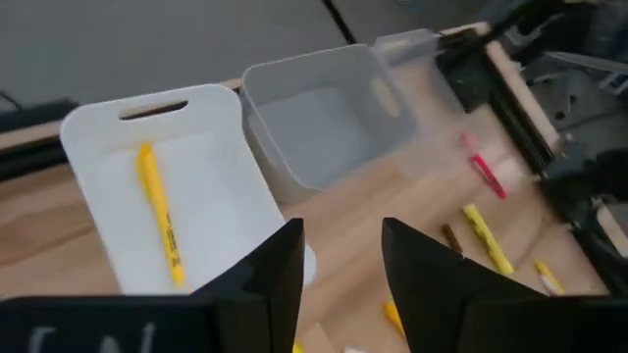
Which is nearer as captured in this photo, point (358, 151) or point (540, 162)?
point (358, 151)

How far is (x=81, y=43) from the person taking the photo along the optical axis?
1.131 m

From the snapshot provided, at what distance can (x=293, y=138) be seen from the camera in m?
0.395

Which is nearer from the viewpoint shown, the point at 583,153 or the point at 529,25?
the point at 529,25

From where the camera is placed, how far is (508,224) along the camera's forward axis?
21.04 inches

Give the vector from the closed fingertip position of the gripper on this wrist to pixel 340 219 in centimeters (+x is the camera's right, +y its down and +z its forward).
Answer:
(2.0, 3.0, 28.2)

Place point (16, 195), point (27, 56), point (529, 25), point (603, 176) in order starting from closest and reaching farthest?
point (16, 195), point (529, 25), point (603, 176), point (27, 56)

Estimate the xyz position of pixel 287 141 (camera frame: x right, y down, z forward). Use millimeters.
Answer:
(-35, -46, 390)

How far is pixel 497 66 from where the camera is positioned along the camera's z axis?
67.2cm

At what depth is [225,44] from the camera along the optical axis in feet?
4.616

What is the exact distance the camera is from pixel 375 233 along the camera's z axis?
1.335 feet

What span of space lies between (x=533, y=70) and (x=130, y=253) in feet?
10.837

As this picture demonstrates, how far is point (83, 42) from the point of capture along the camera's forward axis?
1.136 meters

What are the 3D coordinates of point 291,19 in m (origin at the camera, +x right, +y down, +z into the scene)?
(-0.129, -0.839, 1.652)

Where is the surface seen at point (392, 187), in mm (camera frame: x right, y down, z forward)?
(107, 12, 445)

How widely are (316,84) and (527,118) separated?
0.482 meters

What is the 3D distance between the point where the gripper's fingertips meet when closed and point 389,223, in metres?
0.016

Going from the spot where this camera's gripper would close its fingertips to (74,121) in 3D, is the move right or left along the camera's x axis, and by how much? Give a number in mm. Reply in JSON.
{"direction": "left", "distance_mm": 186}

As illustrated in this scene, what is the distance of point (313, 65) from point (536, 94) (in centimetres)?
294.6

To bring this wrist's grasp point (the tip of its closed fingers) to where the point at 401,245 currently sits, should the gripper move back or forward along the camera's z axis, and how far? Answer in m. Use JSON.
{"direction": "back", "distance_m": 0.022}

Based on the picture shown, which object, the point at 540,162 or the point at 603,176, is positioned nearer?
the point at 603,176

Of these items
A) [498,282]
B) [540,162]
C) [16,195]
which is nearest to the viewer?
[498,282]

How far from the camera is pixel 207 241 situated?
1.019 feet

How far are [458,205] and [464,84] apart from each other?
225mm

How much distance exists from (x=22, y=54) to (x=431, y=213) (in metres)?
1.355

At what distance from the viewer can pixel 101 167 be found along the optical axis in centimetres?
28.9

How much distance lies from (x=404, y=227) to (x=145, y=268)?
26.4cm
